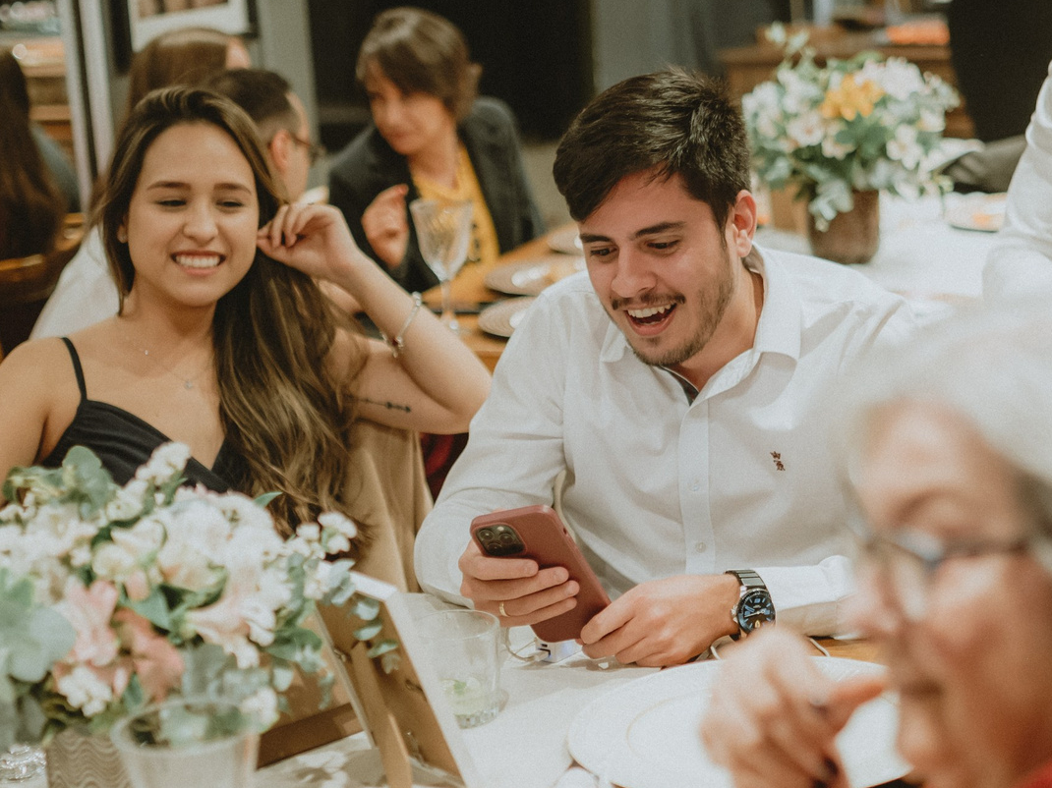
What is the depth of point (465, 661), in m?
2.075
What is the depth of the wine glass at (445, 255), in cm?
376.3
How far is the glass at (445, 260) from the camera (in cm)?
376.3
